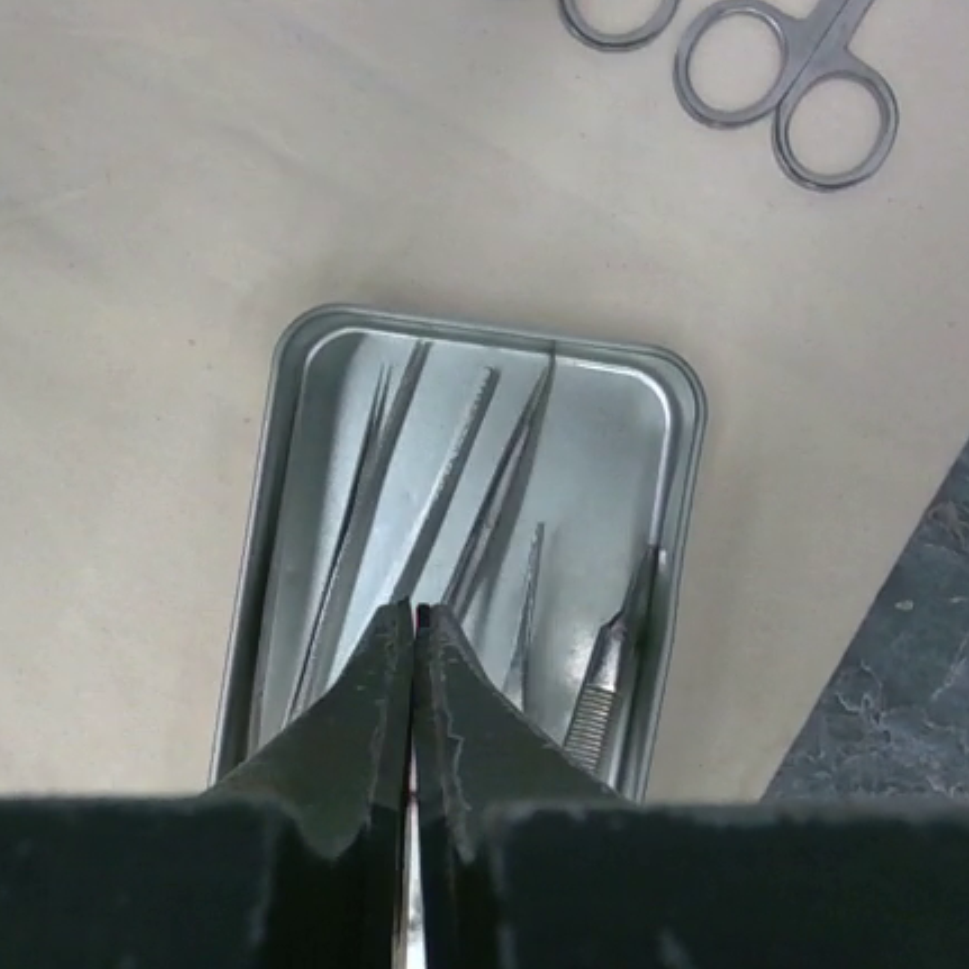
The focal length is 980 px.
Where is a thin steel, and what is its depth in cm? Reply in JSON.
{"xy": [817, 37], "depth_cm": 21.4}
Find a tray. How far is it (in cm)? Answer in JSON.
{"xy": [617, 444], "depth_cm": 22.1}
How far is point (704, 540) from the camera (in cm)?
22.0
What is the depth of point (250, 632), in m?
0.226
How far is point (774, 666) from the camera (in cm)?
21.9
